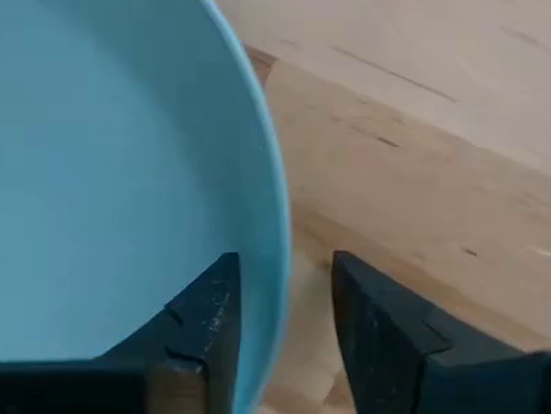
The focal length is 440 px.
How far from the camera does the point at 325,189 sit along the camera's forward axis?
0.373 feet

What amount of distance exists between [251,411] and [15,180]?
0.303 ft

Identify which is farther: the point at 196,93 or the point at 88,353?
the point at 88,353

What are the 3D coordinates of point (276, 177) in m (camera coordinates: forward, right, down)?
(0.105, 0.000, -0.007)

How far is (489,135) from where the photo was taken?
107 mm

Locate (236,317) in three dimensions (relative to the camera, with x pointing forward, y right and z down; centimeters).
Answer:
(8.6, -0.8, 2.2)

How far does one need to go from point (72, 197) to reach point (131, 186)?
19mm

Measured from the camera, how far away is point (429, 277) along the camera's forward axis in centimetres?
11.4

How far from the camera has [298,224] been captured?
0.12m

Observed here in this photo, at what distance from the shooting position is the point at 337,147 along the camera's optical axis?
112 millimetres

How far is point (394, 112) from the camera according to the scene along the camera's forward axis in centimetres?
10.8

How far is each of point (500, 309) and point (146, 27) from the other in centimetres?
11.4

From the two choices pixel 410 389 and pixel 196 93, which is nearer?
pixel 410 389

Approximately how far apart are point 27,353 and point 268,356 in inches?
3.12

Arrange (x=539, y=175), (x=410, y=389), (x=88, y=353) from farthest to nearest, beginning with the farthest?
(x=88, y=353) → (x=539, y=175) → (x=410, y=389)

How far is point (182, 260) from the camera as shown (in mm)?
119

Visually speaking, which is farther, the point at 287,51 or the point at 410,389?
the point at 287,51

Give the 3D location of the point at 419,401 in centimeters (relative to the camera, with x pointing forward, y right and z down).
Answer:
(6.5, 2.1, 2.8)

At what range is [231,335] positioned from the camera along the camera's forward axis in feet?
0.26

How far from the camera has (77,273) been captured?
125 mm

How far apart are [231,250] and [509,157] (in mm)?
71

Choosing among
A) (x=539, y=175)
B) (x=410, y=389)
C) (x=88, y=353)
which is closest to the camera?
(x=410, y=389)

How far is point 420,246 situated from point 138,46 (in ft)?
0.29
